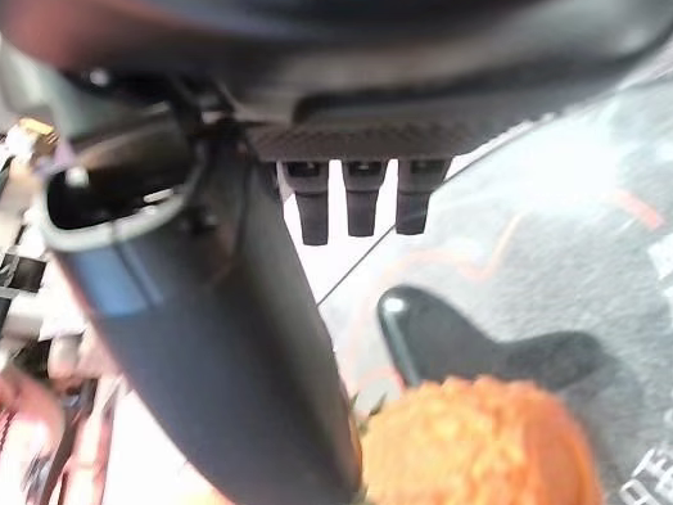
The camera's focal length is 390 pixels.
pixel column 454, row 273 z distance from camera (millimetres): 296
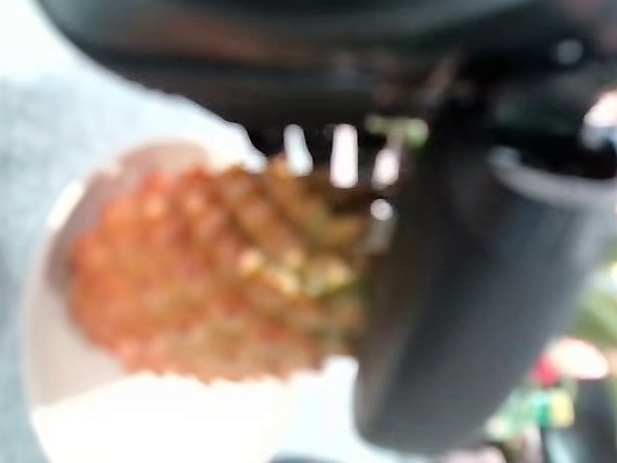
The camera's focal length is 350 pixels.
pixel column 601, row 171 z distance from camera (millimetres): 51
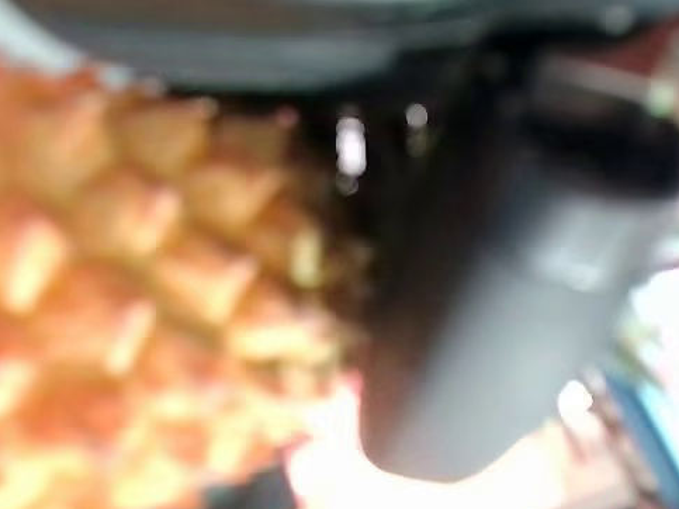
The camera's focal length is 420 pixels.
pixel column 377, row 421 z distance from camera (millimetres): 88
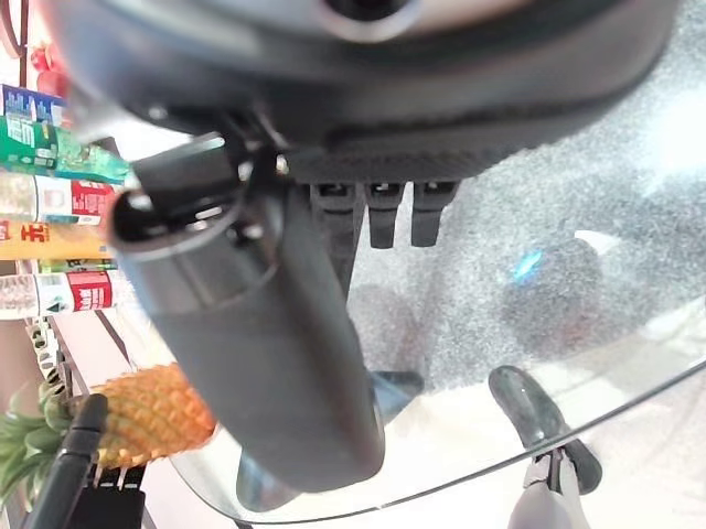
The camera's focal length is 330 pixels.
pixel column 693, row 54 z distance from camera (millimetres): 327
